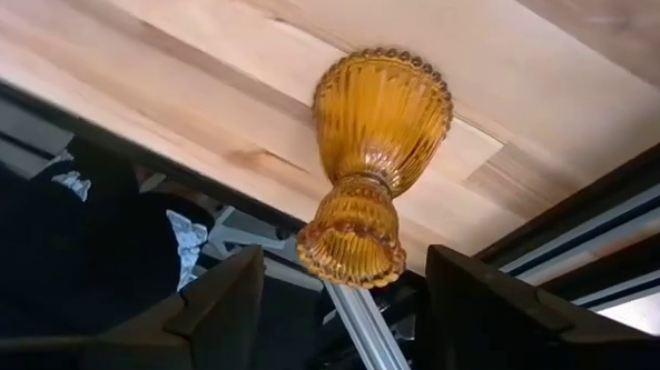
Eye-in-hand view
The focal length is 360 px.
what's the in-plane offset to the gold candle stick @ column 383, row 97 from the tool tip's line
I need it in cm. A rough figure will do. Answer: right by 2 cm and up by 4 cm
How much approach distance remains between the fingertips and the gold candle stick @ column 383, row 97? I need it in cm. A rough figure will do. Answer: 7 cm
